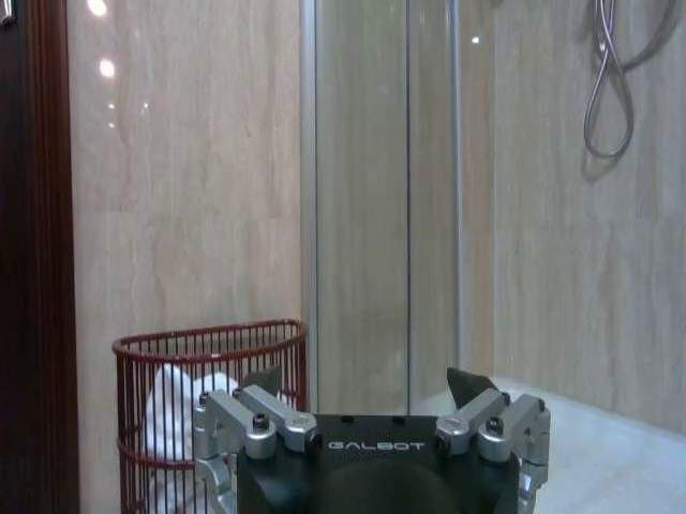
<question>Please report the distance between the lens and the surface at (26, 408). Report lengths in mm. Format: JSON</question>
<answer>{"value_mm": 727}</answer>
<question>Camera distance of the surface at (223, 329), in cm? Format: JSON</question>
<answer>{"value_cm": 82.2}</answer>
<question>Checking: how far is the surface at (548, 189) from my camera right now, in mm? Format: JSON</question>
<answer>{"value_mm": 1257}</answer>
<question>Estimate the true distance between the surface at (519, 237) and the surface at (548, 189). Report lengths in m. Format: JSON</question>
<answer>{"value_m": 0.163}</answer>
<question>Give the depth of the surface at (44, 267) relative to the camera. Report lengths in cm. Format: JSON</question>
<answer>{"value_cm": 65.4}</answer>
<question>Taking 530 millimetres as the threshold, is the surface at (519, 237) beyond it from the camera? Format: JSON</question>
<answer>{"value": true}</answer>
